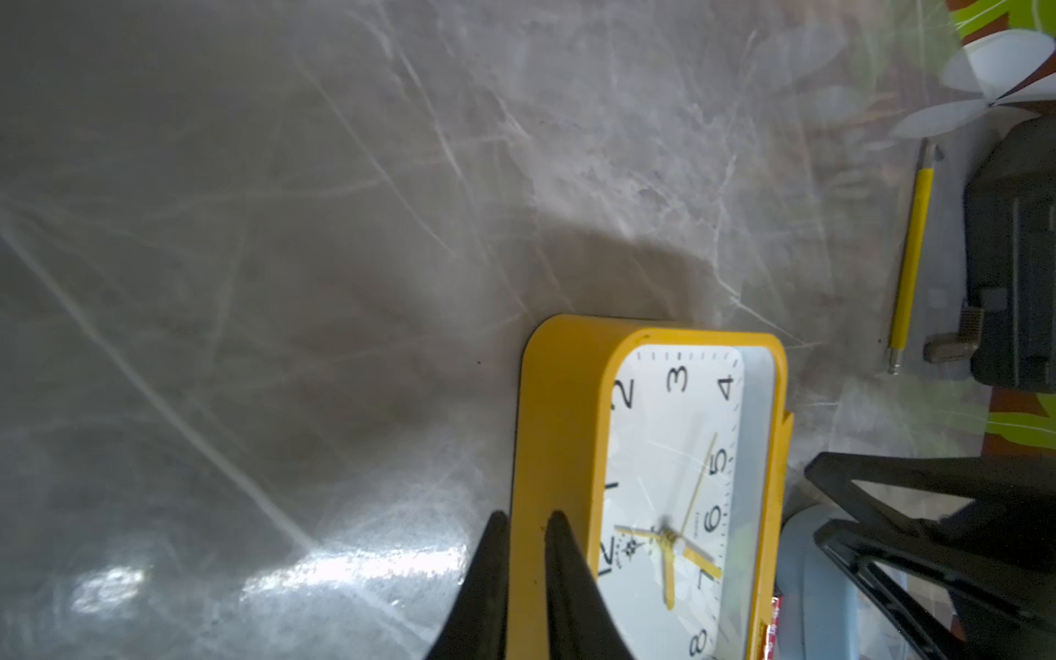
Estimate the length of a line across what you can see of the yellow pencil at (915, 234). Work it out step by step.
Real size ≈ 18.2 cm
Edges: (893, 374), (930, 142)
Apparent size = √((930 − 893)² + (374 − 142)²) = 235 px
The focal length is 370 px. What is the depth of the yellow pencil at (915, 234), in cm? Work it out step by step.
Distance from the camera = focal length × real size ÷ apparent size = 370 × 18.2 ÷ 235 = 28.7 cm
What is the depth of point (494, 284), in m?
0.126
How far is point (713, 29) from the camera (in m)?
0.171
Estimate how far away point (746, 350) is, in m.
0.144
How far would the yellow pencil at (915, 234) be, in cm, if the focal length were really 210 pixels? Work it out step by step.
Distance from the camera = focal length × real size ÷ apparent size = 210 × 18.2 ÷ 235 = 16.3 cm
